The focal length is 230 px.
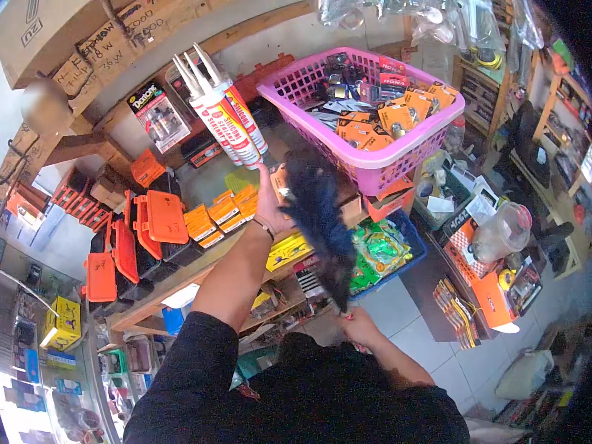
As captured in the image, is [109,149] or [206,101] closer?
[206,101]

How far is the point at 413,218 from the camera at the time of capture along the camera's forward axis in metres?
0.808

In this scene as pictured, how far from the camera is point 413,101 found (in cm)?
34.9

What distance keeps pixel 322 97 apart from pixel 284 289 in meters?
0.721

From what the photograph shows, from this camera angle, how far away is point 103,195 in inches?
19.40

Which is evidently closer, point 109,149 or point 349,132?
point 349,132

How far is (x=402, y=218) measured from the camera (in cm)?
83.3

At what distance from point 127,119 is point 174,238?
0.449m

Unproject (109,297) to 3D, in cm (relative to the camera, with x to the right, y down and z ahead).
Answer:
(-43.8, 18.4, 38.4)

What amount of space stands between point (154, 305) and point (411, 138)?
0.630 m

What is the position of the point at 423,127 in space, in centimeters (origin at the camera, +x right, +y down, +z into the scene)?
(20.1, -14.4, 29.0)

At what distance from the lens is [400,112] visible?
1.175ft

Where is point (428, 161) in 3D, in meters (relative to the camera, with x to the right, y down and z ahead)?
(0.519, -0.230, 0.747)

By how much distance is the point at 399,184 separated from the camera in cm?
58.8

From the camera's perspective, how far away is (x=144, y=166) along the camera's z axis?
1.779 ft

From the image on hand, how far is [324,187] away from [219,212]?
8.03 inches

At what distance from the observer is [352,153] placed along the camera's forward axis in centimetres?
31.3

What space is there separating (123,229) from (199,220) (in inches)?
7.95

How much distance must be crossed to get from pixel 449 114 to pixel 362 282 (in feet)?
1.922

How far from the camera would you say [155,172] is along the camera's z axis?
1.820ft
